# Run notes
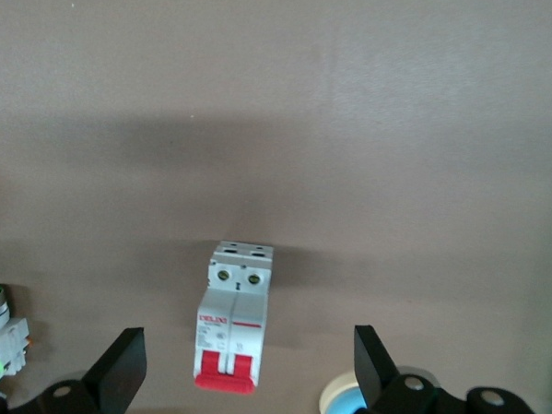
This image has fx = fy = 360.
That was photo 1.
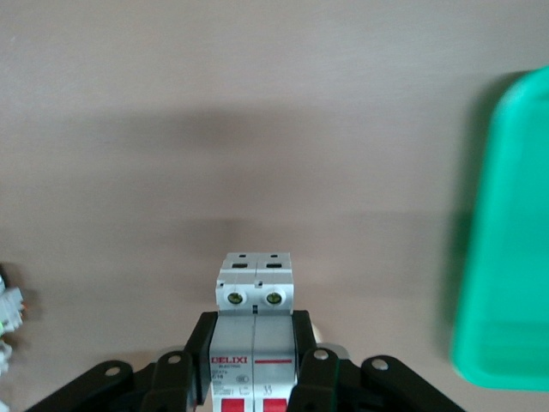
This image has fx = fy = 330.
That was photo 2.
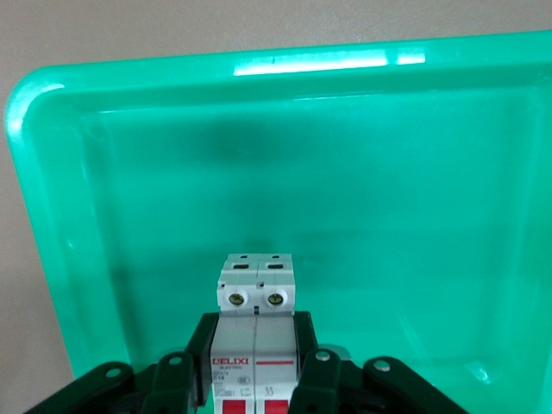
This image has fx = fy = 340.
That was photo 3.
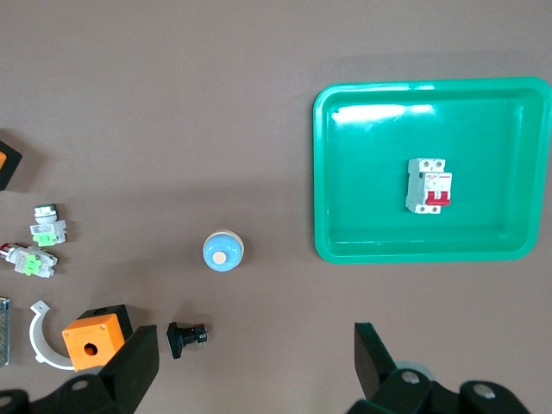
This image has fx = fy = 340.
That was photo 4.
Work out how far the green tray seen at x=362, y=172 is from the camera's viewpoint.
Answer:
20.2 in
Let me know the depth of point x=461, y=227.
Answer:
20.7 in
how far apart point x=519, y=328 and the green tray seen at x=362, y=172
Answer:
15.0 in
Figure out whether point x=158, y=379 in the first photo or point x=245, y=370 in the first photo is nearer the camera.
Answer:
point x=245, y=370 in the first photo
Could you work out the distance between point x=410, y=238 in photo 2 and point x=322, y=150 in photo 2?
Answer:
4.2 in
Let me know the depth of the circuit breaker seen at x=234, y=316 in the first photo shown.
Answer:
7.5 in
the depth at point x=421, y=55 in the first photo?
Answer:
8.4 in
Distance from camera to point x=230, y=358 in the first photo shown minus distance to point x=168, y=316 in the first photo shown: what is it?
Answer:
-2.7 in
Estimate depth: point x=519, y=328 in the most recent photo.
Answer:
22.0 in
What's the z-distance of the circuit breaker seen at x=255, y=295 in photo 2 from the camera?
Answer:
6.1 in
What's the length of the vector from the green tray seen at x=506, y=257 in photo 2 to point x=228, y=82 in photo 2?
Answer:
10.7 in
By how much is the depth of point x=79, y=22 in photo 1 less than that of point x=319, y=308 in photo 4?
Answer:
13.6 in
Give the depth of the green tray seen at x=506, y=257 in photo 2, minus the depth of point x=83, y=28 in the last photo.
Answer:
-7.8 in
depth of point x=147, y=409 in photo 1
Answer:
11.3 in
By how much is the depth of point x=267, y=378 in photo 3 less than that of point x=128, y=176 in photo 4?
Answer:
15.2 in
